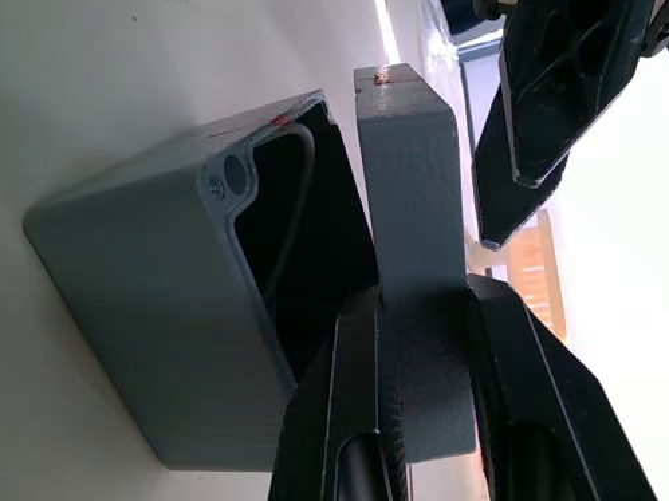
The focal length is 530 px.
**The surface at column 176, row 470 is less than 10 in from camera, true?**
yes

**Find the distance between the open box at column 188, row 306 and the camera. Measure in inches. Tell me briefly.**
Estimated at 4.0 in.

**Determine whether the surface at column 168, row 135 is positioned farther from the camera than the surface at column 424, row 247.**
yes

